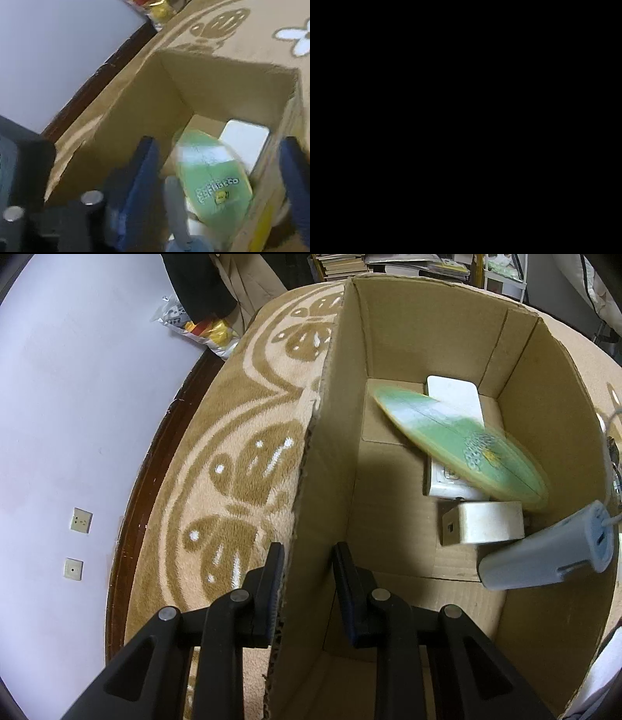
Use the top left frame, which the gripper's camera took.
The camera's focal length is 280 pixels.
- camera depth of the power bank at (x=186, y=251): 145 mm
- larger camera distance the point at (x=236, y=42) or the point at (x=209, y=165): the point at (x=236, y=42)
- depth reading for the point at (x=252, y=166): 251 mm
- the point at (x=284, y=21) range from camera: 379 mm
- more distant: the point at (x=109, y=137) or the point at (x=129, y=23): the point at (x=129, y=23)
- the point at (x=258, y=16) depth value: 417 mm
- line length the power bank at (x=186, y=251) to the point at (x=109, y=137): 137 mm
